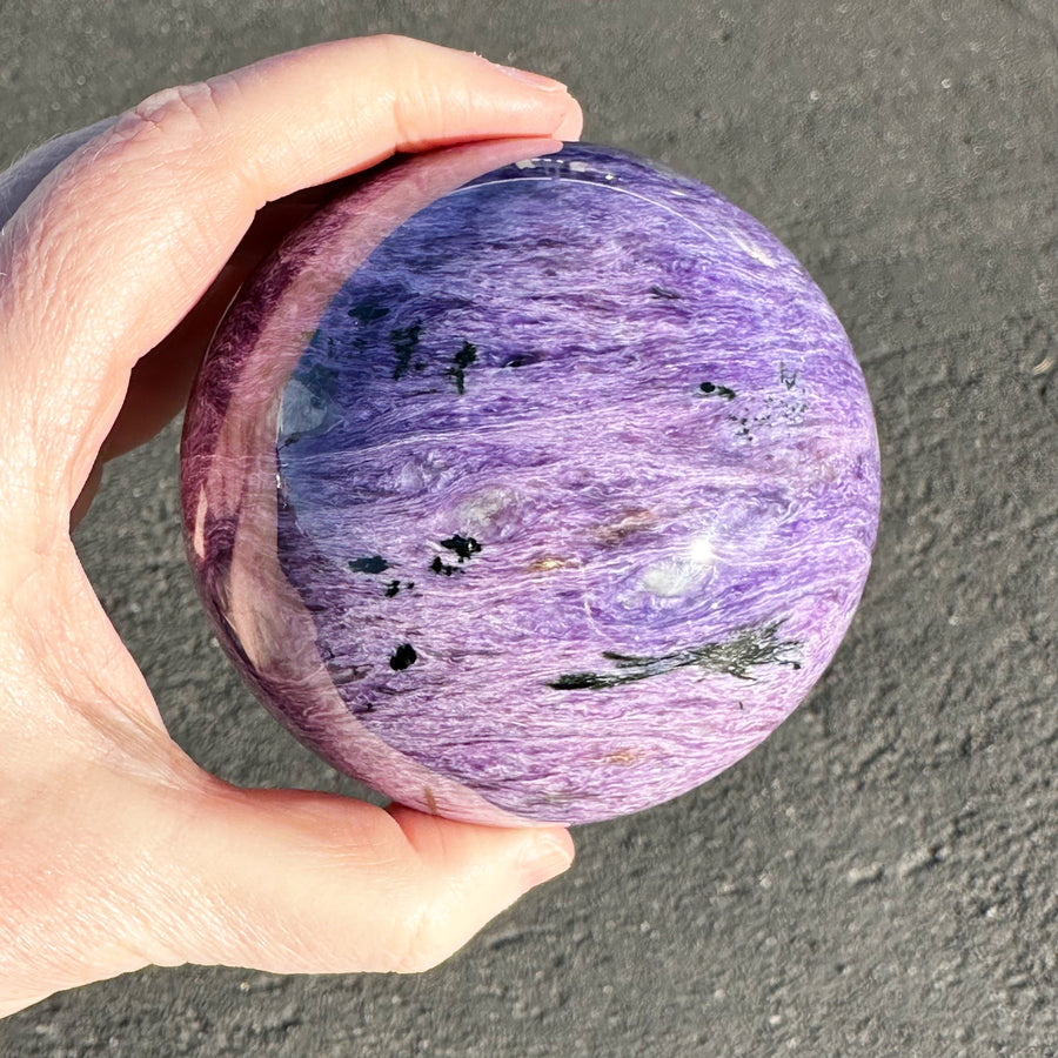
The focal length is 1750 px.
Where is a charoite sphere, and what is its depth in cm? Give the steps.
Pixel: (530, 483)
Opposite edges: (182, 464), (874, 502)
Apparent size = sqrt((874 - 182)^2 + (502 - 464)^2) = 693 px
Real size ≈ 8.5 cm
Depth = focal length * real size / apparent size = 1750 * 8.5 / 693 = 21.5 cm
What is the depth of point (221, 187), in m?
0.241
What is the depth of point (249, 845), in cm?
23.1
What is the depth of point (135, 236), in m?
0.234
